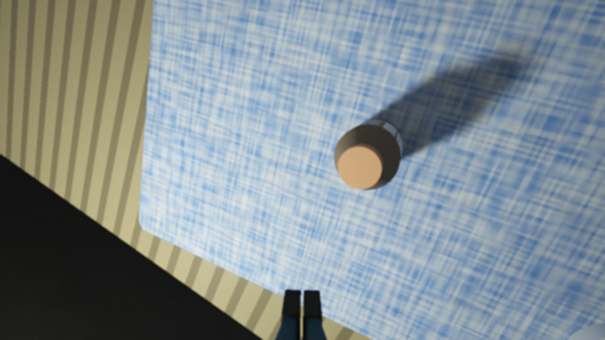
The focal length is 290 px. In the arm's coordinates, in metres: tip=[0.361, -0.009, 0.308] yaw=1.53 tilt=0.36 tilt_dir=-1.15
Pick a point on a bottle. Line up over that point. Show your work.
Bottle: pixel (366, 157)
Going straight down, the gripper lands at: (371, 173)
Error right in the picture: about 0.007 m
Error up in the picture: about 0.040 m
Picture right, in the arm's axes = (cos(yaw), sin(yaw)) = (cos(1.53), sin(1.53)) = (0.041, 0.999)
Picture up, in the arm's axes = (-sin(yaw), cos(yaw)) = (-0.999, 0.041)
Move = error right * picture right + error up * picture up = 0.007 * (0.041, 0.999) + 0.040 * (-0.999, 0.041) = (-0.040, 0.009) m
Goal = tip + move = (0.361, -0.009) + (-0.040, 0.009) = (0.321, 0.000) m
Distance to move = sqrt((-0.040)^2 + 0.009^2) = 0.041 m
Lined up to begin with (within 0.02 m)? 0.041 >= 0.02, so no
